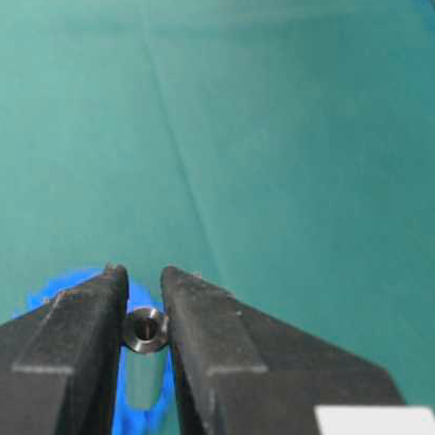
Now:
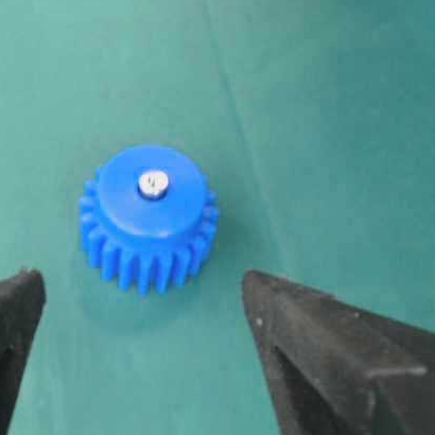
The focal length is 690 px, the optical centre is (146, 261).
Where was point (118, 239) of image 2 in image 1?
hidden
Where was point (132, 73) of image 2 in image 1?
[72, 167]
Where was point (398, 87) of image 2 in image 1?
[383, 172]
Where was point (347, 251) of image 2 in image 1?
hidden
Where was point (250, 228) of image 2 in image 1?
hidden
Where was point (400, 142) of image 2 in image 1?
[391, 239]
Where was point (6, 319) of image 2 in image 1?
on the gripper
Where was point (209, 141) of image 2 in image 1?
[167, 248]
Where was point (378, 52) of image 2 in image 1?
[357, 130]
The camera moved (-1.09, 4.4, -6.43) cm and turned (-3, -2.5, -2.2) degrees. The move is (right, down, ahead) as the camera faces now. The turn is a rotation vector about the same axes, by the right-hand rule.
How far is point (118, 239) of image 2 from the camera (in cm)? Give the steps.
Match in image 1: hidden, so can't triangulate
Depth ≈ 30.6 cm
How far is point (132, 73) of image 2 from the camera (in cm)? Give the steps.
Match in image 1: (72, 167)
Lens distortion: small
Corrected for the turn = (72, 167) rotated by (3, 2.5, 2.2) degrees = (106, 128)
Disparity in y = 128 - 73 = 55 px
Pixels from centre = 128 - 261 = -133 px
Depth = (focal length × move down - pixels from centre × move ahead) / disparity = (690 × 4.4 - (-133) × (-6.43)) / 55 = (3036 - 855.19) / 55 = 2180.81 / 55 = 39.7 cm
